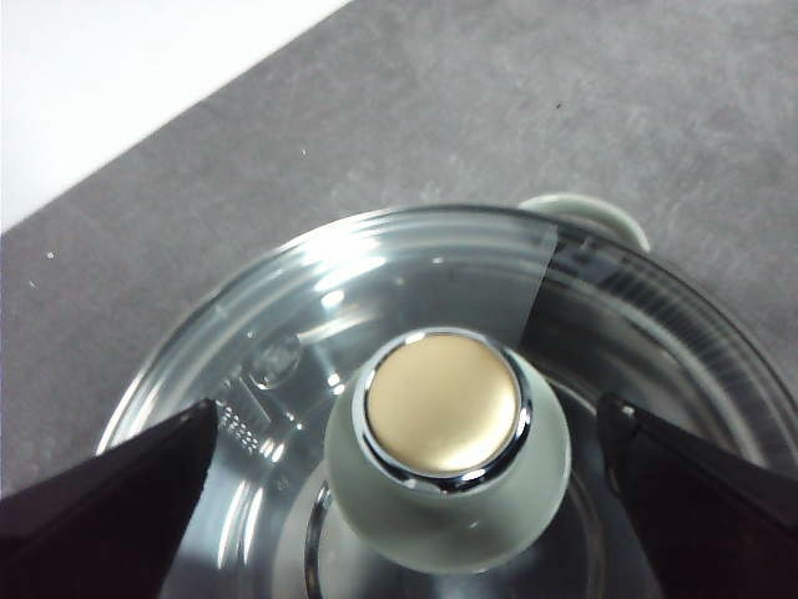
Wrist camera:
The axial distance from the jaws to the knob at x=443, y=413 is 10 millimetres.
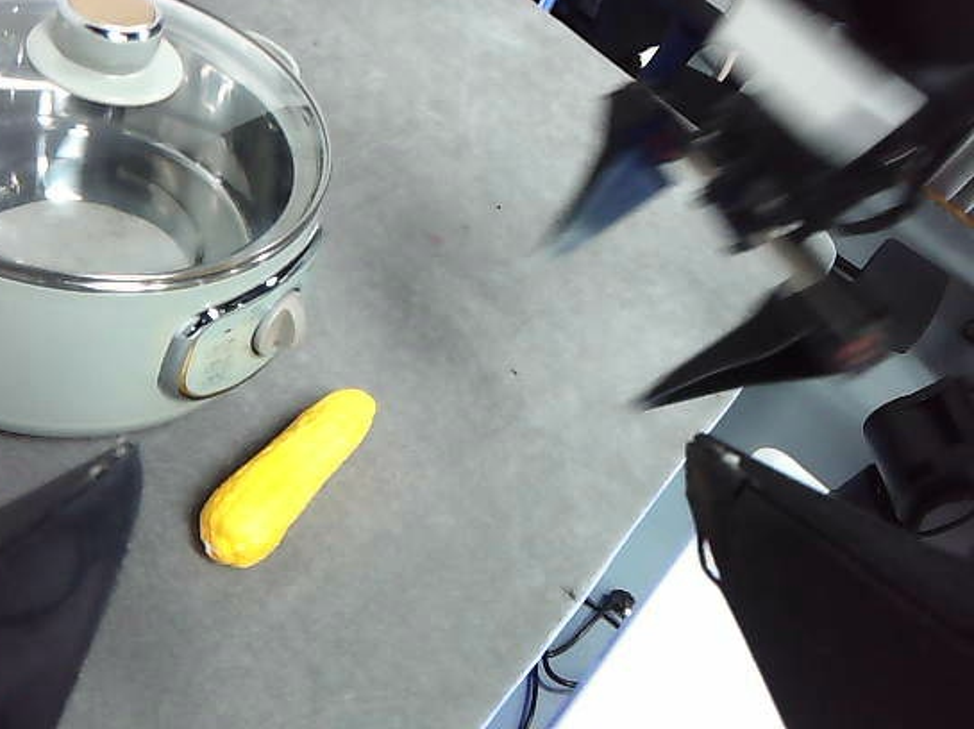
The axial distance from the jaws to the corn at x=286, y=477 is 255 millimetres.
